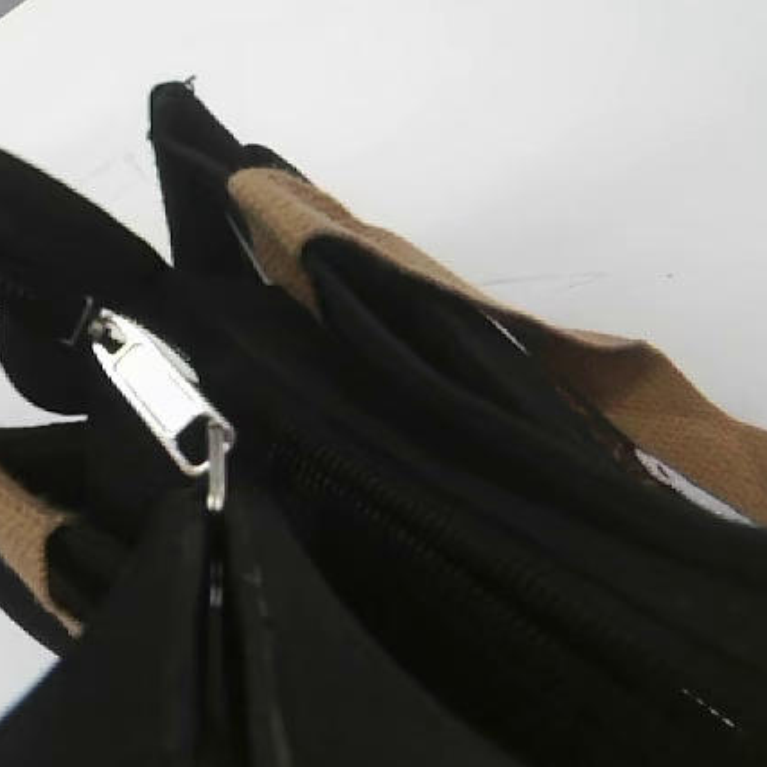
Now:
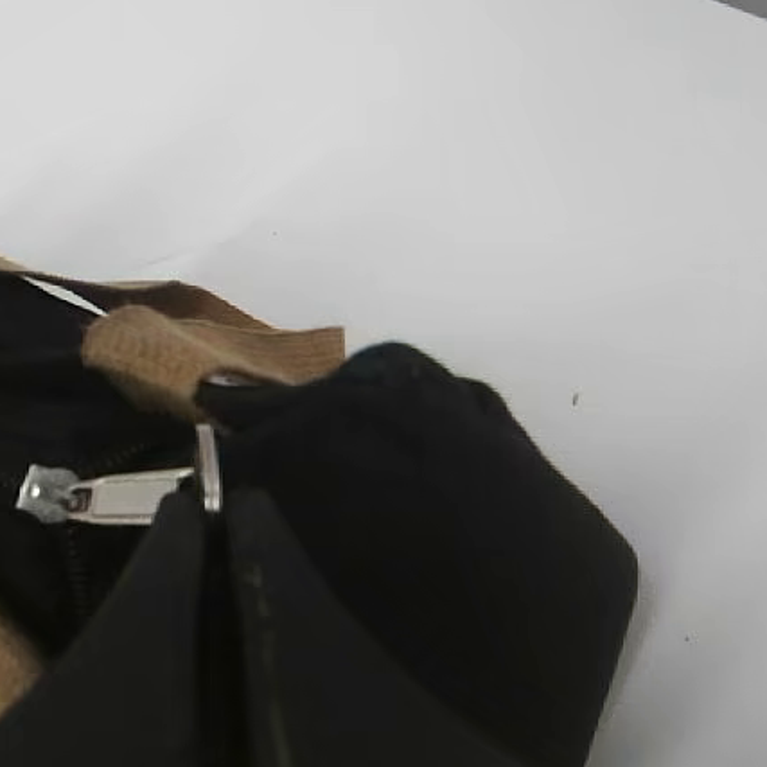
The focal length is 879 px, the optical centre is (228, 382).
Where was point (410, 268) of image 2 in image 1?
out of view
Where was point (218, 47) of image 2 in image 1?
[630, 33]
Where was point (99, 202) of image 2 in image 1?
[451, 194]
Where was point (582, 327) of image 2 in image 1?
out of view
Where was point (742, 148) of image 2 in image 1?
out of view
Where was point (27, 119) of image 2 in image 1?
[368, 82]
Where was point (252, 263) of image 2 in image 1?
[655, 307]
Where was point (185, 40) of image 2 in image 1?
[586, 18]
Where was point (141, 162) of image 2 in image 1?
[511, 156]
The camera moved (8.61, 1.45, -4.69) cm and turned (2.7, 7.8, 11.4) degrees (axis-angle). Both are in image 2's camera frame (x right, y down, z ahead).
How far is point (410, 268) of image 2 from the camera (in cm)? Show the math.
Match in image 1: out of view, so can't triangulate
Depth by eye ≈ 33.6 cm
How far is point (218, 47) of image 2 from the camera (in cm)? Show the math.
Match in image 1: (630, 33)
Lens distortion: small
Corrected for the turn = (630, 33) rotated by (-2.7, -7.8, -11.4) degrees = (421, 38)
Parallax in x = 421 - 218 = 203 px
Pixels from centre = 421 - 228 = 193 px
Depth = (focal length · move right - pixels from centre · move ahead) / parallax = (879 · 8.61 - 193 · (-4.69)) / 203 = (7568.19 - (-905.17)) / 203 = 8473.36 / 203 = 41.7 cm
